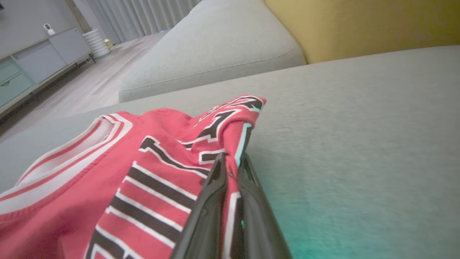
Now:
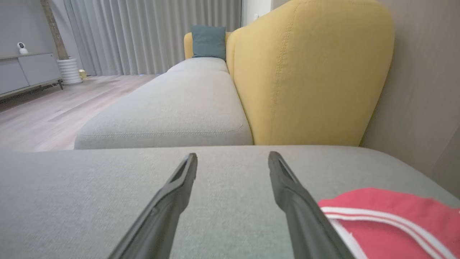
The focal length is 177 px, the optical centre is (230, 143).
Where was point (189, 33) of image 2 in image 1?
out of view
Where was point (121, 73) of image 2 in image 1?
[143, 34]
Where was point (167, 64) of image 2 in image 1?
[185, 12]
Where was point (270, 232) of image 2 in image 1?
[398, 149]
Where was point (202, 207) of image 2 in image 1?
[283, 130]
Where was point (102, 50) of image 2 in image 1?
[119, 13]
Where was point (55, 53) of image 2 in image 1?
[78, 26]
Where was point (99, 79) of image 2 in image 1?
[125, 45]
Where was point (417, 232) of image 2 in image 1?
out of view
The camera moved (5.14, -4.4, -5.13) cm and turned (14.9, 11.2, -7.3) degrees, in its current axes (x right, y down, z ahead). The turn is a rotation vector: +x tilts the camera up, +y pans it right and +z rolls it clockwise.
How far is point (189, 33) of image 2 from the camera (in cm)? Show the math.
Match in image 1: out of view, so can't triangulate
Estimated depth ≈ 244.3 cm
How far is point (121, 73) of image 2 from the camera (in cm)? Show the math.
Match in image 1: (143, 34)
Lens distortion: small
Without the rotation = (143, 34) rotated by (-14.9, -11.2, 7.3) degrees = (122, 70)
Parallax in y = 70 - 73 = -3 px, too small to triangulate
Estimated depth ≈ 336.6 cm
